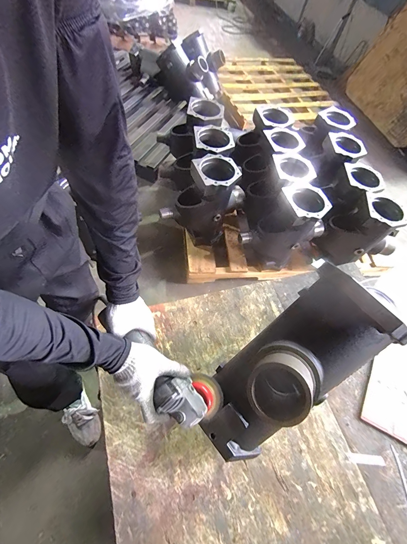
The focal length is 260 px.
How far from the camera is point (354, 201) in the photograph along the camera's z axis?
4.030 ft

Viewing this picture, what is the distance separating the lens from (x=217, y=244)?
1646 millimetres

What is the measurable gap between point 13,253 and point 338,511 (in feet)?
2.951

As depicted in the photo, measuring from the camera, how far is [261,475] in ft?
2.059

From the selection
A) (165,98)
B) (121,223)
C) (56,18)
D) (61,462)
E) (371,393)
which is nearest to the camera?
(56,18)

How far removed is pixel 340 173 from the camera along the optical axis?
1.320 metres

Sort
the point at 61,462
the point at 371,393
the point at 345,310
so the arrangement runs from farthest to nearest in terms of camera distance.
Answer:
the point at 61,462 > the point at 371,393 > the point at 345,310

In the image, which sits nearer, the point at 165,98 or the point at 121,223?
the point at 121,223

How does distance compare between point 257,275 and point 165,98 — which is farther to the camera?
point 165,98

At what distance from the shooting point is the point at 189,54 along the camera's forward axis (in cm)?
185.2

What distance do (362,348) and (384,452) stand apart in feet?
1.433

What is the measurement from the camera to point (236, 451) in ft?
1.715

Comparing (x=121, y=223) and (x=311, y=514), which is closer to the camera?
(x=121, y=223)

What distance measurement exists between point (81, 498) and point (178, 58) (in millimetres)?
2560

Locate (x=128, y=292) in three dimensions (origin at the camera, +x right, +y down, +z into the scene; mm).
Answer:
(-133, 37, 469)

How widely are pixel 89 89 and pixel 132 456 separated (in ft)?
2.297

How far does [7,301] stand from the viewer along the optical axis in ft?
1.168

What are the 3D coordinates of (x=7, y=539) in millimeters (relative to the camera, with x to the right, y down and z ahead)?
(-655, 895, 883)

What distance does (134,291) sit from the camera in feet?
1.574

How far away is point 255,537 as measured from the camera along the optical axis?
57.1cm

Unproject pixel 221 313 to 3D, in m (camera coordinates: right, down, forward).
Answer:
(0.056, 0.128, 0.822)

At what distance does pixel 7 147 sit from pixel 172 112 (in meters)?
2.256

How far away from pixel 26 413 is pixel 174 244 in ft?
3.551
